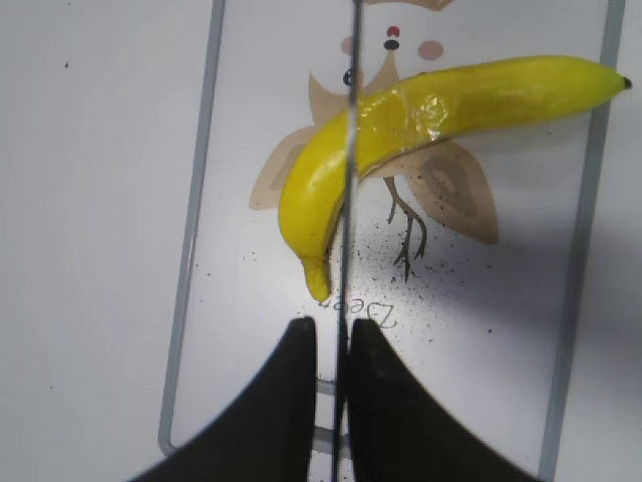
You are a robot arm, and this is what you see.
### I'd like the distance from the camera to the banana at column 451, row 95. [cm] Roughly is fine. Spell it out.
twenty-four centimetres

### How far off is pixel column 281, row 132 from whoever took this picture in cm? Roughly is fine. Spell it out.
twenty-nine centimetres

### is the camera less than 20 centimetres away from pixel column 139, row 379
no

### Let me know the depth of pixel column 17, row 348. [cm] Roughly is fine. Spell it out.
thirty-four centimetres

### Estimate depth: pixel column 273, row 40. [cm] Roughly is fine. Spell it out.
twenty-nine centimetres

### What is the depth value of pixel column 141, row 96 in cm? Roughly is fine. Spell it out.
thirty-one centimetres

### What is the true 3D distance from pixel column 17, row 348 to the banana at column 451, row 95 in cm? Roughly is fine. Spell it out.
thirty-two centimetres

### What's the distance from my viewpoint to pixel column 114, row 310 in cm? Roughly is fine. Spell it out.
thirty-two centimetres

